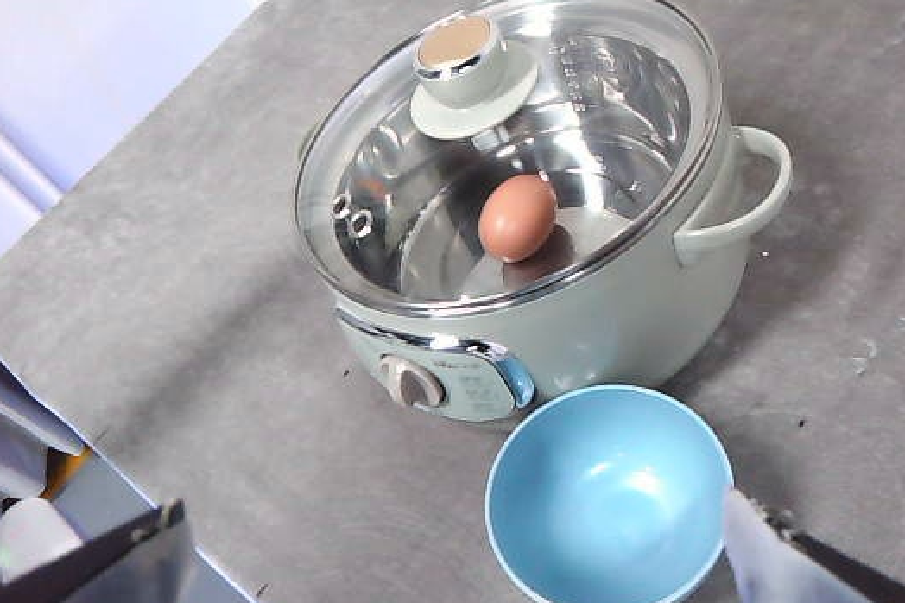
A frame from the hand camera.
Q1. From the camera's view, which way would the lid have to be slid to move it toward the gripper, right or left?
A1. left

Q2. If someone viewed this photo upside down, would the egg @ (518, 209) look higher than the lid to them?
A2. yes

